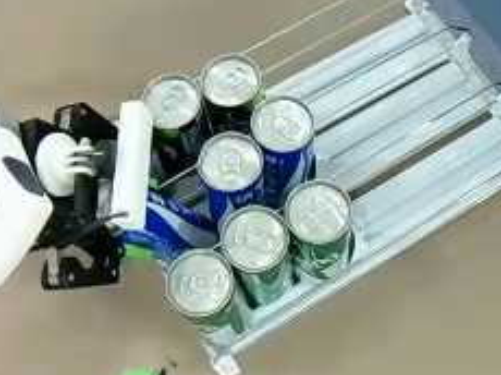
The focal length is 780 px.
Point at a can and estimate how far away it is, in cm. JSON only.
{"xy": [319, 208], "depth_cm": 59.5}
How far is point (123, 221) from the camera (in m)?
0.468
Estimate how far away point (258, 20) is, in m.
0.820
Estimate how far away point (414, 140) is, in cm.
76.8
